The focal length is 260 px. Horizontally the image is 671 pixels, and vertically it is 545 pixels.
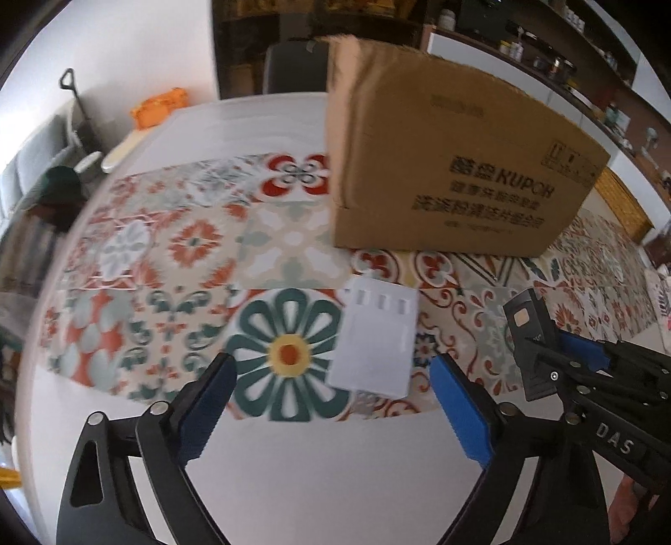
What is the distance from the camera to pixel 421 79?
89 mm

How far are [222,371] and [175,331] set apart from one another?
0.099m

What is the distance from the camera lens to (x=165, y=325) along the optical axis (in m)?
0.161

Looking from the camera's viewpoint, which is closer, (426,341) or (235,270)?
(426,341)

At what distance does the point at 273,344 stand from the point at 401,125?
0.151 m

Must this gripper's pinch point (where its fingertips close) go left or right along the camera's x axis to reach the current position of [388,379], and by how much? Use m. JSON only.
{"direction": "right", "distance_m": 0.032}

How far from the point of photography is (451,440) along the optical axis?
13.2cm

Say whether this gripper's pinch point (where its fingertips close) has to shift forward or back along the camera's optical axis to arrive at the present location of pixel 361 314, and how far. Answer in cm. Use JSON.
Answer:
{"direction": "forward", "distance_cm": 2.9}

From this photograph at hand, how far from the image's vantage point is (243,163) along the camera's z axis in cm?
27.3

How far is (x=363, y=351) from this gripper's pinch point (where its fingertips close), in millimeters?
25

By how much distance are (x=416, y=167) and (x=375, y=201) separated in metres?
0.035

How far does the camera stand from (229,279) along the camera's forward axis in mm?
186

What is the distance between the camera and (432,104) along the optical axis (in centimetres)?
10.0

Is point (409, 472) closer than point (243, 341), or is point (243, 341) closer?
point (409, 472)

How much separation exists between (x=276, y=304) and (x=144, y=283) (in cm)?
12.3

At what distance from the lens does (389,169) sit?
5.41 inches

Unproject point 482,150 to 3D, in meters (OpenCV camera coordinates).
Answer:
(0.090, -0.081, 0.120)

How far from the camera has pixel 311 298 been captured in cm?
18.2

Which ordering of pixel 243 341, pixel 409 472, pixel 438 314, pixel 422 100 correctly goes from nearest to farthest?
pixel 422 100, pixel 409 472, pixel 243 341, pixel 438 314

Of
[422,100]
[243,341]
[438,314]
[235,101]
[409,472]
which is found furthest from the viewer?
[235,101]

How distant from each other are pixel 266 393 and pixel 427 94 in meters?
0.190

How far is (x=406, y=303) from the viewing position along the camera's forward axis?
0.542 feet

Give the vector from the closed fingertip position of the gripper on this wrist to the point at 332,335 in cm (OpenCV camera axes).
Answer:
(0.0, -0.1, 3.8)

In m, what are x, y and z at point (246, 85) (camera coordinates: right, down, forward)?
(-0.384, -0.893, 0.847)

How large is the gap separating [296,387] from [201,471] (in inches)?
3.37

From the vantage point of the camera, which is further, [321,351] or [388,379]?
[321,351]

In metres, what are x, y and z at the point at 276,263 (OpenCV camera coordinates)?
(-0.044, -0.017, 0.197)
